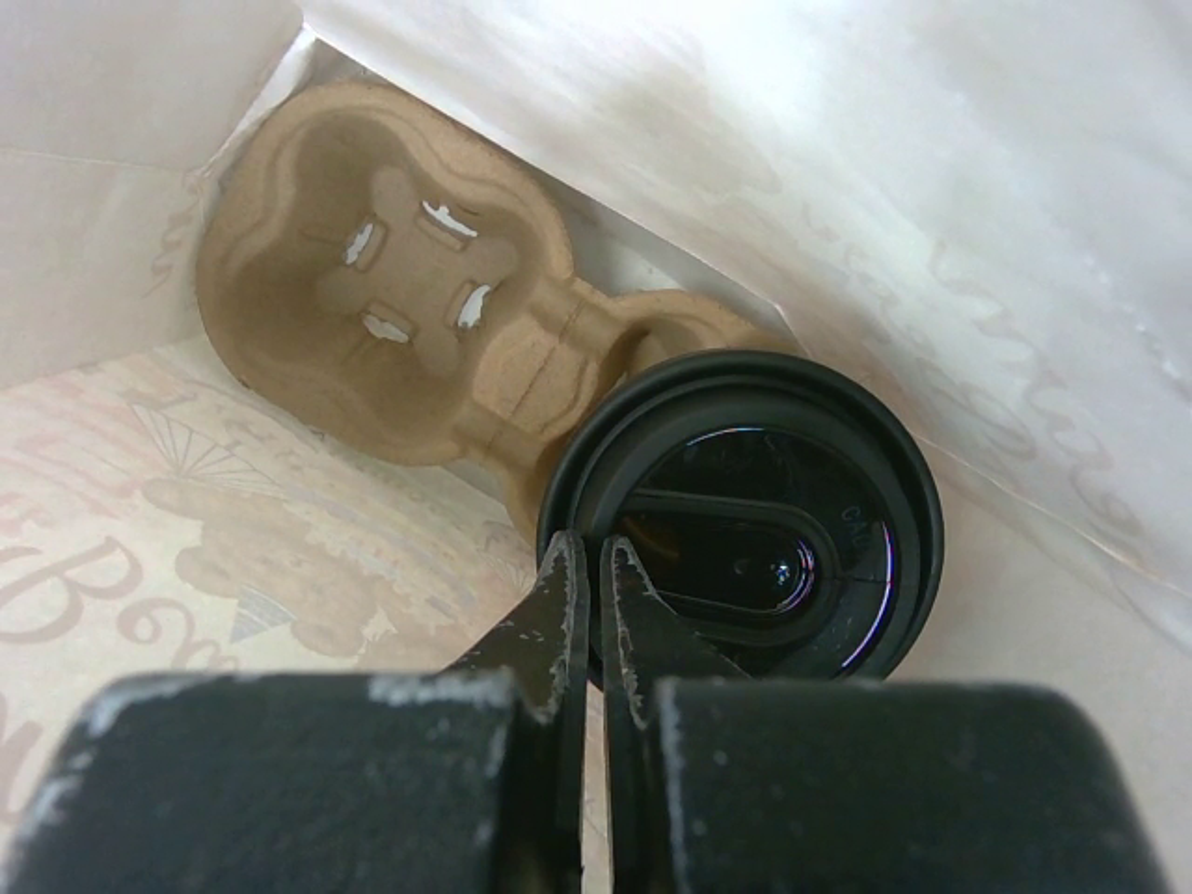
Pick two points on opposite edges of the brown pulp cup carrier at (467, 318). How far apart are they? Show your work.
Physical size ≈ 9.4 cm
Edges: (376, 455), (546, 200)
Size in the image = √((546 − 376)² + (455 − 200)²) = 306 px
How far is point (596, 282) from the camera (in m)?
0.262
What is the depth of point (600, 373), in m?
0.225
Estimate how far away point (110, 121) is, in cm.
15.5
